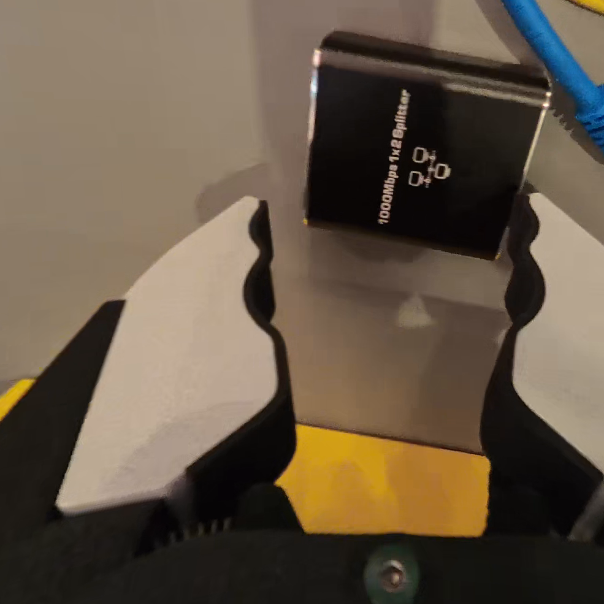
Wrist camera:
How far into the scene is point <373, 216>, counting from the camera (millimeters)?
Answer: It's roughly 134 mm from the lens.
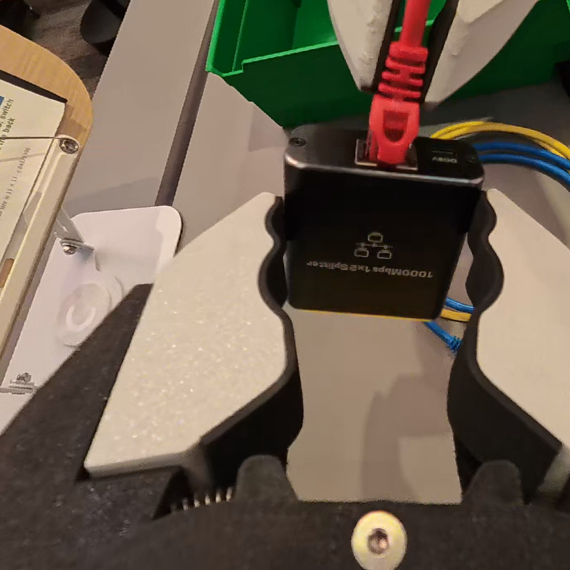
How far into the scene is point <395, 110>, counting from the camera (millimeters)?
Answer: It's roughly 101 mm from the lens.
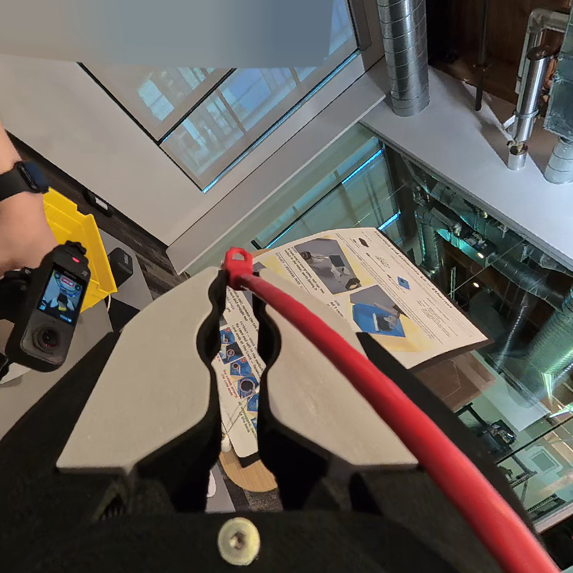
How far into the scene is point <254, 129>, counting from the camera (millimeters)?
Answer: It's roughly 3583 mm from the lens.
